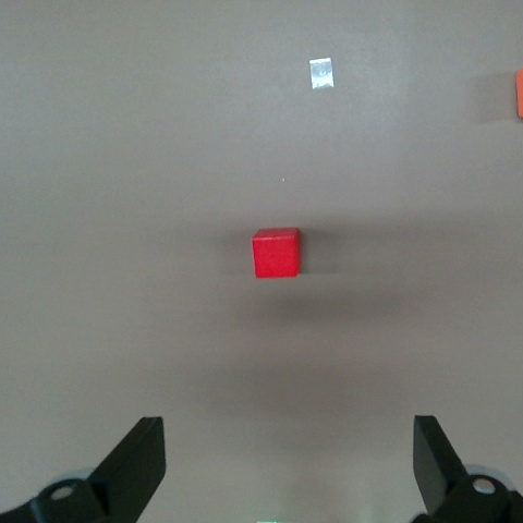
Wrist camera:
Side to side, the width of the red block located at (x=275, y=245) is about 5 cm.
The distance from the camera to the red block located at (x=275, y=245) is 47 cm.
